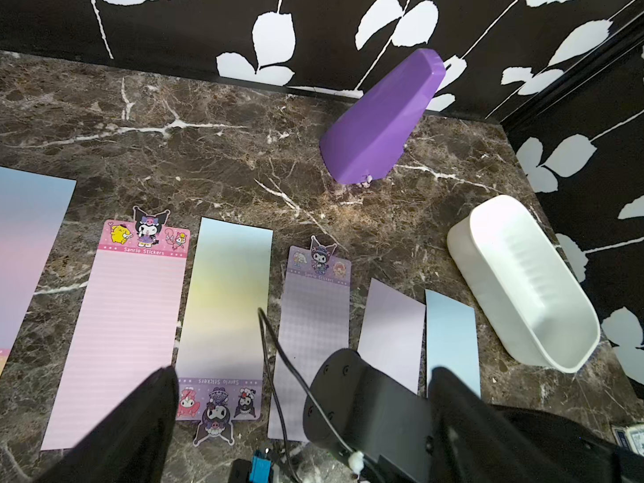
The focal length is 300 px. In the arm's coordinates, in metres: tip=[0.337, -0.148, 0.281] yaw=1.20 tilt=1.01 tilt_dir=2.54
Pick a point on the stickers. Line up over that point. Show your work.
Stickers: at (126, 336)
Spot straight below the gripper: (209, 384)
Gap right in the image ≈ -0.089 m
Gap up in the image ≈ 0.042 m
Image right, in the arm's axes = (cos(yaw), sin(yaw)) = (cos(1.20), sin(1.20)) = (0.362, 0.932)
Image up, in the arm's axes = (-sin(yaw), cos(yaw)) = (-0.932, 0.362)
Move = gap right × image right + gap up × image up = -0.089 × (0.362, 0.932) + 0.042 × (-0.932, 0.362) = (-0.071, -0.068) m
New position = tip + move = (0.337, -0.148) + (-0.071, -0.068) = (0.266, -0.216) m
Length of the move = √((-0.071)² + (-0.068)²) = 0.098 m
Lined up to begin with (within 0.02 m)? 0.098 ≥ 0.02, so no
